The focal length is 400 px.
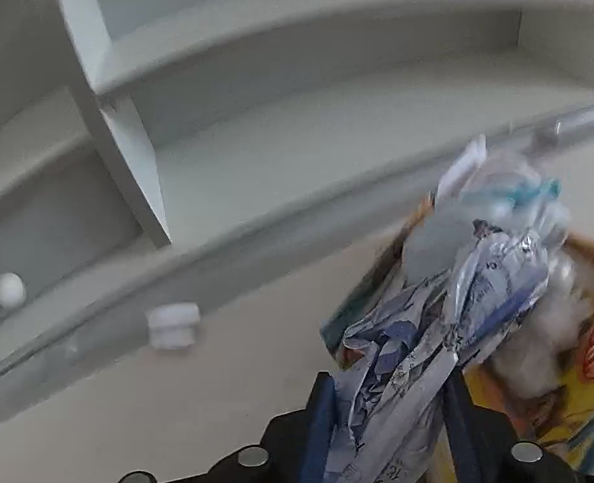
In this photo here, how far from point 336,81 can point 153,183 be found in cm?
22.0

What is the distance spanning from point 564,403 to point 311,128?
293 millimetres

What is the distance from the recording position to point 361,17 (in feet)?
0.708

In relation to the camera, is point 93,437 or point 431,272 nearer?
point 431,272

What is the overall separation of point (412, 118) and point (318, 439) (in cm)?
30.1

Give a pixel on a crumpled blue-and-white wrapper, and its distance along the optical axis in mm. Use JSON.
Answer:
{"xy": [435, 328], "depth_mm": 114}

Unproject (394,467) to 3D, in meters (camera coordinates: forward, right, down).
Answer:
(0.100, 0.026, 0.066)

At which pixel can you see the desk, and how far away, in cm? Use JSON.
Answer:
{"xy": [126, 445], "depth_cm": 17.9}

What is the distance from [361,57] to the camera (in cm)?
38.7

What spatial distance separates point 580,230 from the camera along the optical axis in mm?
213

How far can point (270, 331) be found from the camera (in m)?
0.210

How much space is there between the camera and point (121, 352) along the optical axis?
0.724ft

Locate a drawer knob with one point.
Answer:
[9,289]

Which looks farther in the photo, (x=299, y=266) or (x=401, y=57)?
(x=401, y=57)

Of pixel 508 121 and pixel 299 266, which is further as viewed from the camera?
pixel 508 121

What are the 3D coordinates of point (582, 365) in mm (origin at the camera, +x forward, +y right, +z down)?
(104, 97, 41)

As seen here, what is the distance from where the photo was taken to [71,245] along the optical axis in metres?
0.257

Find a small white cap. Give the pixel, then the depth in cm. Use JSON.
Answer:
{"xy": [174, 325], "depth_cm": 20.2}

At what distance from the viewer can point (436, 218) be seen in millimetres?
148

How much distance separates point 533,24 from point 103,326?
0.563 meters

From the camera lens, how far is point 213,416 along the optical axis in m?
0.183
